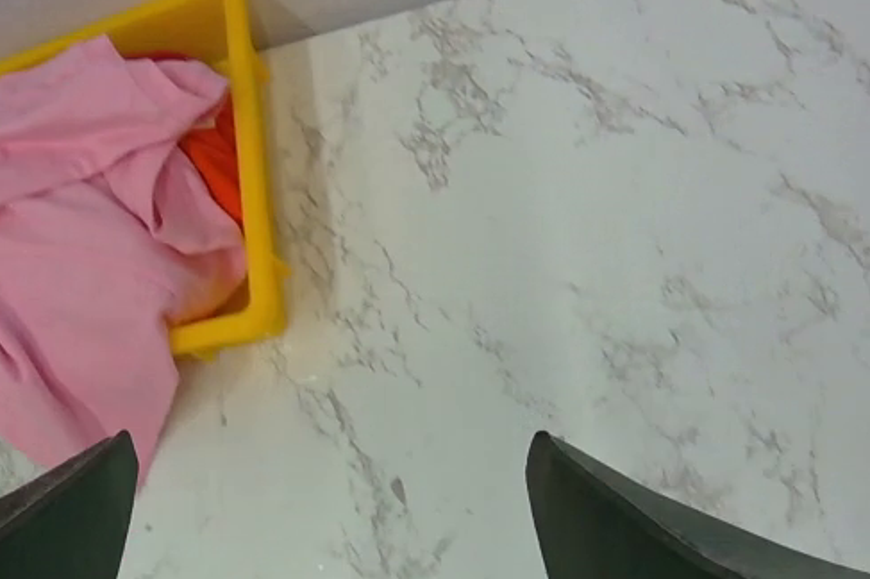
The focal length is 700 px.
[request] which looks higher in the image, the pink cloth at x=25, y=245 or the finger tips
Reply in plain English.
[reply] The pink cloth at x=25, y=245 is higher in the image.
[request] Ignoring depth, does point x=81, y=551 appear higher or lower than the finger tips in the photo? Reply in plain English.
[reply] Point x=81, y=551 is lower in the photo.
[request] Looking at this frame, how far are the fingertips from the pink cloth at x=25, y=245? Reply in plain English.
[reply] Straight-line range from the fingertips to the pink cloth at x=25, y=245: 32.1cm.
